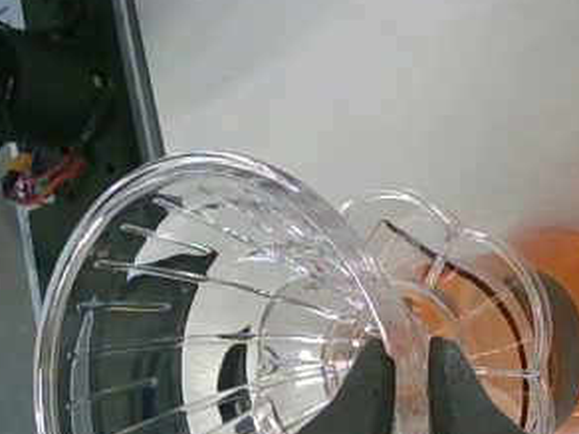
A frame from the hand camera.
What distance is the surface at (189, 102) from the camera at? 46.3 centimeters
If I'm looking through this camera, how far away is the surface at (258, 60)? 43.2 centimeters
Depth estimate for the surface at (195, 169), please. 17.1 centimeters
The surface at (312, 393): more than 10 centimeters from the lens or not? Yes
